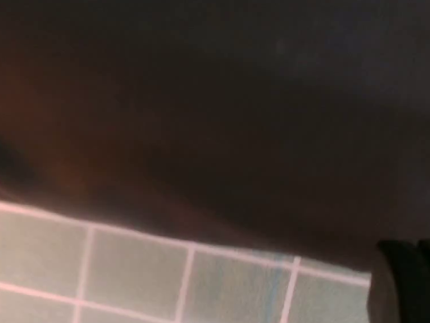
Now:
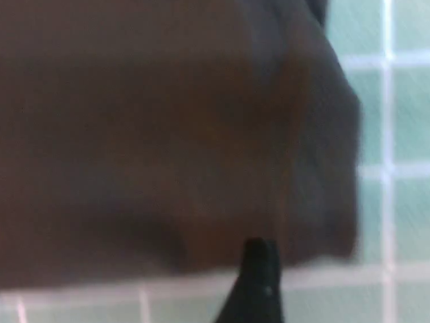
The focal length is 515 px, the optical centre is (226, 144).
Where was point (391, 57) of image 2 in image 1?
out of view
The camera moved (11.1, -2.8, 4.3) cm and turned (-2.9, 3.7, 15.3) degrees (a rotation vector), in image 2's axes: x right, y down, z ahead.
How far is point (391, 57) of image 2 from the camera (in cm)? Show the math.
Match in image 1: out of view, so can't triangulate
Depth ≈ 19.1 cm
